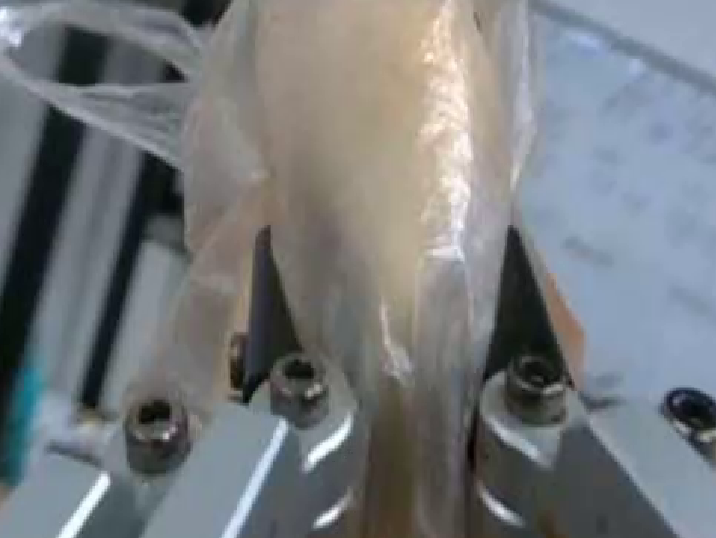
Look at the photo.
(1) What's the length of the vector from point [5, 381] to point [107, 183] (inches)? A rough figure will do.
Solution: 16 in
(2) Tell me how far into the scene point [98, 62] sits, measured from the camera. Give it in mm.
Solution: 755 mm
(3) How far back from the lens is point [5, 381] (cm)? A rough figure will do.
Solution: 78 cm
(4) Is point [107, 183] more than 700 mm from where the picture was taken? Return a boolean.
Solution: true
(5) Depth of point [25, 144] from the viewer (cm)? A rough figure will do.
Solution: 83 cm
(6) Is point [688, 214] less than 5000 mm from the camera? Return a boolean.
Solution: true
